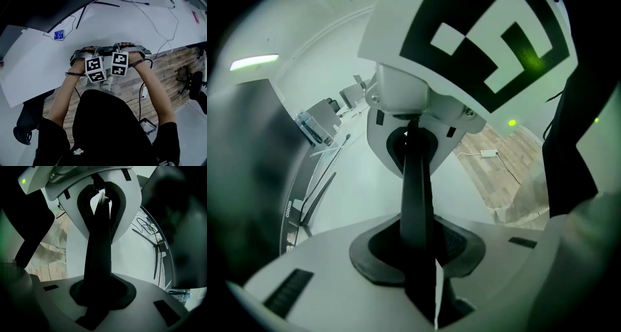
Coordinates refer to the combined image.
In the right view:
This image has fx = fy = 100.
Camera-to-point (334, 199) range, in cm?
Close to 23.8 centimetres.

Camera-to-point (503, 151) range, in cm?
Close to 100.9 centimetres.

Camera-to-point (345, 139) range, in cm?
Close to 44.3 centimetres.

